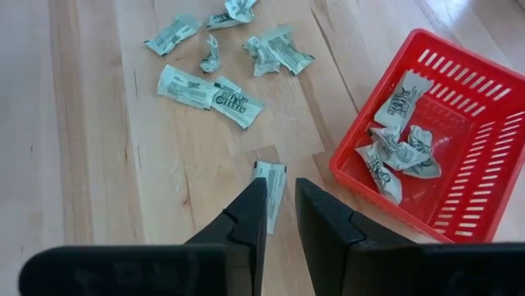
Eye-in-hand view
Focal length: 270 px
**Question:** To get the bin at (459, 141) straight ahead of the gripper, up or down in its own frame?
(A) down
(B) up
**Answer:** A

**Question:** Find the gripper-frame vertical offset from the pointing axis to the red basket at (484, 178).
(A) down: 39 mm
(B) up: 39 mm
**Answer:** A

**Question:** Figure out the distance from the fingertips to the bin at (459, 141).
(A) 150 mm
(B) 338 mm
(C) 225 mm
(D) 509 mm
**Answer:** C

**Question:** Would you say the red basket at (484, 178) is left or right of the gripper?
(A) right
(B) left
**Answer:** A

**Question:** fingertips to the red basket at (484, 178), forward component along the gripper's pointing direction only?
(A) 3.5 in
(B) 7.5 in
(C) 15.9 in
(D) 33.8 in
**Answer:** A

